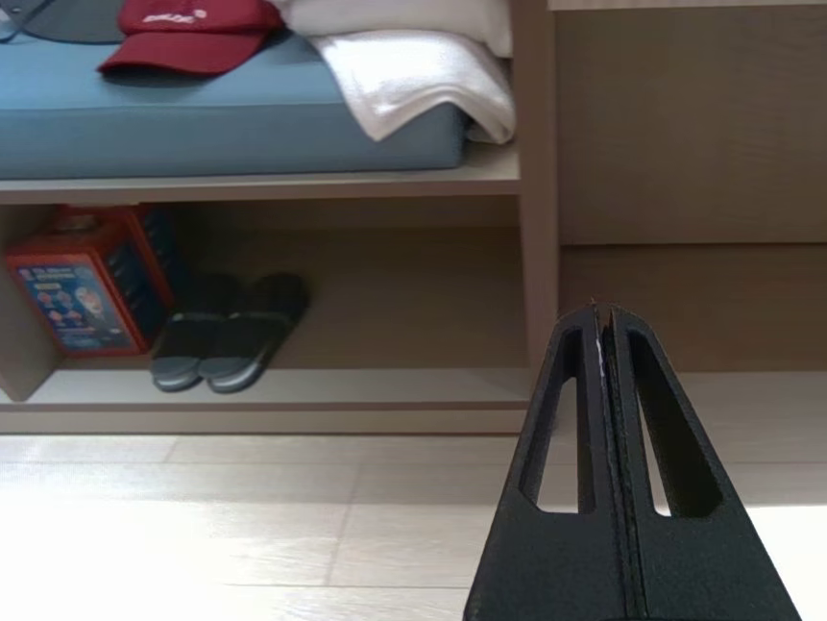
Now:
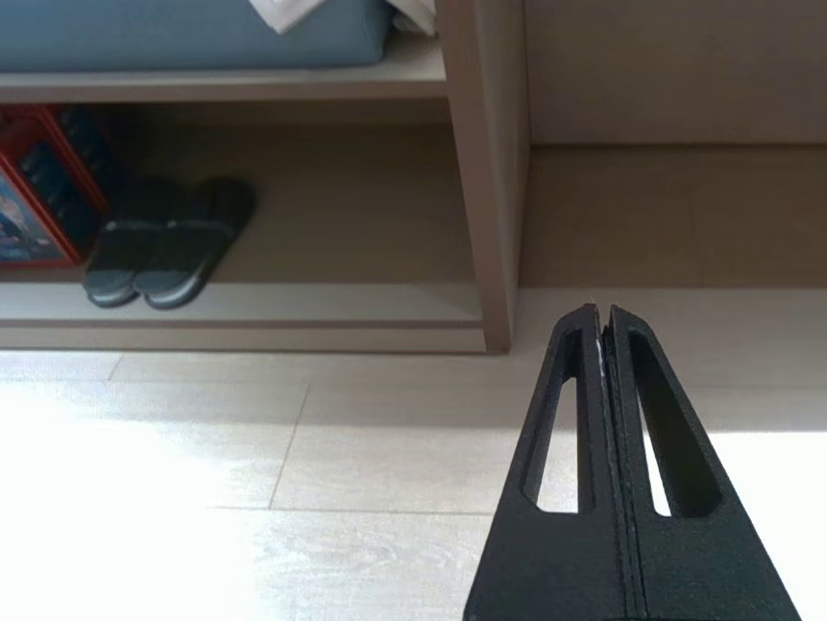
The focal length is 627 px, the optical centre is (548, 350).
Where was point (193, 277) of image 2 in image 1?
[254, 363]
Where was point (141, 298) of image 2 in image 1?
[204, 383]
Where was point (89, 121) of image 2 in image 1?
[165, 224]
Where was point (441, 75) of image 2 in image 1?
[515, 175]
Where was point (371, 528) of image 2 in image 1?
[428, 603]
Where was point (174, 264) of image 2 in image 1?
[236, 352]
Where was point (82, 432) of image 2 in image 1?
[138, 512]
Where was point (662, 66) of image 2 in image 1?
[681, 176]
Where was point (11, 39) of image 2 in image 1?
[141, 151]
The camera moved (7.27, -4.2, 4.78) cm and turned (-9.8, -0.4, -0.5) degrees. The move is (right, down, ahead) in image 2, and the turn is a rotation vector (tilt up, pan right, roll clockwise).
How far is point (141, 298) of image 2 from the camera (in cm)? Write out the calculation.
In image 1: (204, 383)
Lens distortion: small
Without the rotation = (204, 383) rotated by (9.8, 0.4, 0.5) degrees = (208, 272)
Parallax in x = 208 - 141 = 67 px
Pixels from centre = 208 - 548 = -340 px
Depth = (focal length * move right - pixels from centre * move ahead) / parallax = (627 * 7.27 - (-340) * 4.78) / 67 = (4558.29 - (-1625.2)) / 67 = 6183.49 / 67 = 92.3 cm
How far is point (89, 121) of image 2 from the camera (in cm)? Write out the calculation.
In image 1: (165, 224)
Lens distortion: small
Without the rotation = (165, 224) rotated by (9.8, 0.4, 0.5) degrees = (153, 105)
Parallax in x = 153 - 89 = 64 px
Pixels from centre = 153 - 548 = -395 px
Depth = (focal length * move right - pixels from centre * move ahead) / parallax = (627 * 7.27 - (-395) * 4.78) / 64 = (4558.29 - (-1888.1)) / 64 = 6446.39 / 64 = 100.7 cm
